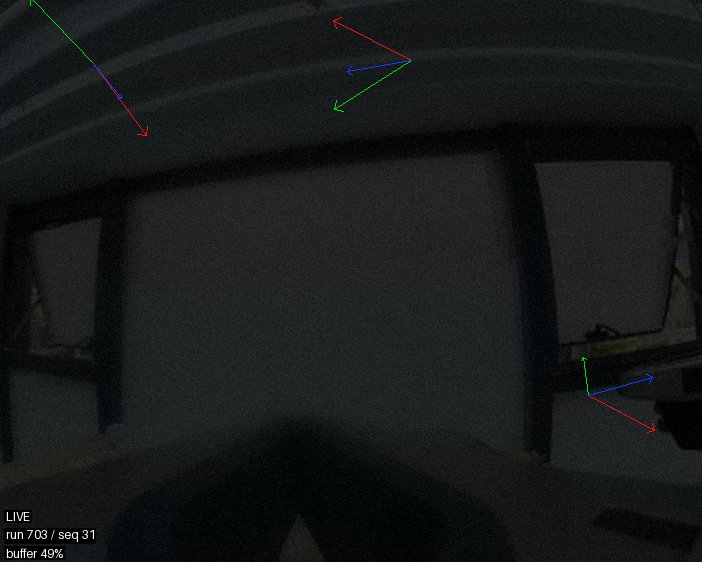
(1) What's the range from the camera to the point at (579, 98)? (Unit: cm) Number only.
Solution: 93.3
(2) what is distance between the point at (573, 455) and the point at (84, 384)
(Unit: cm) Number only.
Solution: 201.8
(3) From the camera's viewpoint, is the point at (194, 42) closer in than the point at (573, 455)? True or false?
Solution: true
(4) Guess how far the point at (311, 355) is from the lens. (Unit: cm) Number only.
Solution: 117.2
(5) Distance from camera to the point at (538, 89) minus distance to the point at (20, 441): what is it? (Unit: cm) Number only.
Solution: -31.6
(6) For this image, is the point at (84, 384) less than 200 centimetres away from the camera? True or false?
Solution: true
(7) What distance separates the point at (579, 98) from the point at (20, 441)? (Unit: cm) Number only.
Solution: 299.6
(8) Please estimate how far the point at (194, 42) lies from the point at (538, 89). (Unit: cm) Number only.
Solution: 108.2
